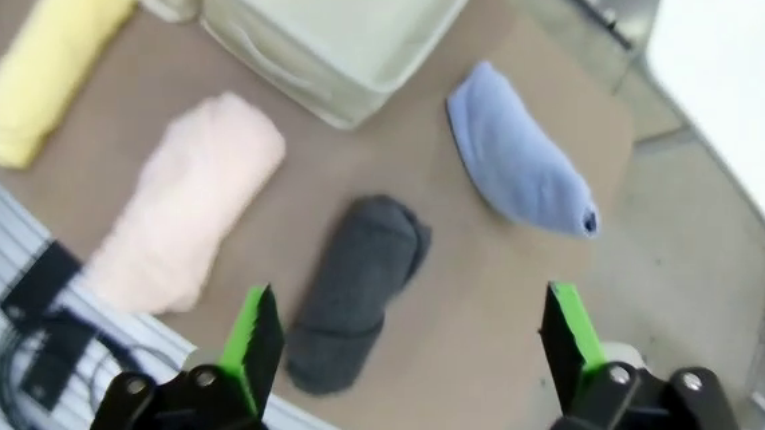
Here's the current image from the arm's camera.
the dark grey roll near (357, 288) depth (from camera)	43.8 centimeters
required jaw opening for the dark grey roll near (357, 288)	8.1 centimeters
